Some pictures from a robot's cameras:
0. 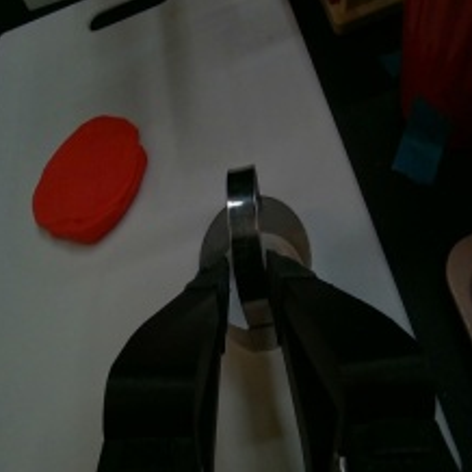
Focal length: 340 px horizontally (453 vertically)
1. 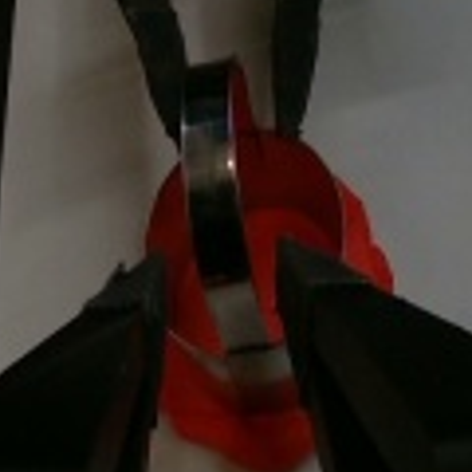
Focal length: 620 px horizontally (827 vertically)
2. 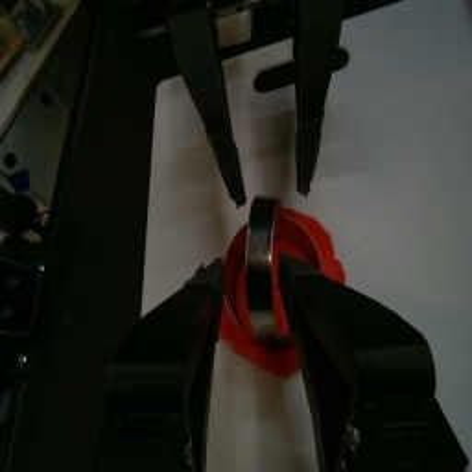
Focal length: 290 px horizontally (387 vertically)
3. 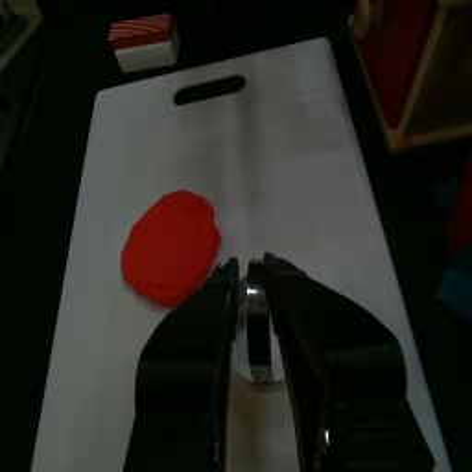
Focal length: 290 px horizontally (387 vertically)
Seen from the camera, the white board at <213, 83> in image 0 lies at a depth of 26 cm.
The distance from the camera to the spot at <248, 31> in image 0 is 27 cm.
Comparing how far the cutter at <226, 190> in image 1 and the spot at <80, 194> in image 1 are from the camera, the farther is the spot at <80, 194> in image 1.
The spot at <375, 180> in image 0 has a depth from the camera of 21 cm.
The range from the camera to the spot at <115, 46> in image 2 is 33 cm.
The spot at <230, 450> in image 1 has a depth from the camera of 18 cm.
